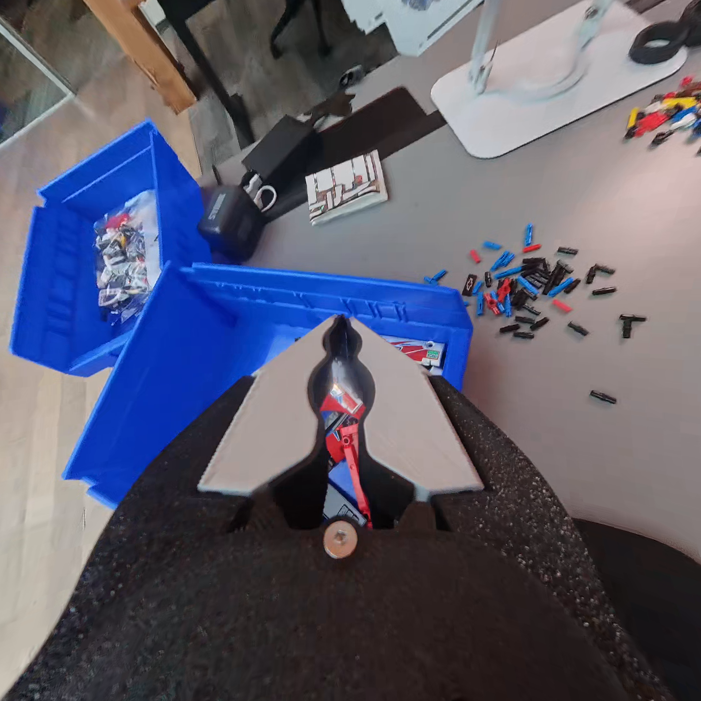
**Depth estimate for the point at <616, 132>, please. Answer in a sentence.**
In this image, the depth of the point at <616, 132> is roughly 30.5 centimetres.

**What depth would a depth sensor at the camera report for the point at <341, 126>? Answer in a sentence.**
From where the picture was taken, the point at <341, 126> is about 43.6 centimetres away.

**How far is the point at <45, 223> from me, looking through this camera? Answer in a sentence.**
Seen from the camera, the point at <45, 223> lies at a depth of 42.0 centimetres.

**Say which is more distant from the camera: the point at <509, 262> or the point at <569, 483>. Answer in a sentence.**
Comparing the point at <509, 262> with the point at <569, 483>, the object at greater depth is the point at <509, 262>.

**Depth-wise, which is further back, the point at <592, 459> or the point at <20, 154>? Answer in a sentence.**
Between the point at <592, 459> and the point at <20, 154>, the object deeper in the scene is the point at <20, 154>.

